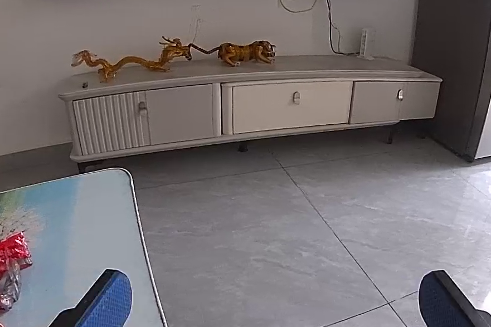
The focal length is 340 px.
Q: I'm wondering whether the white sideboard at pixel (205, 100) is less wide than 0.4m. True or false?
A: True.
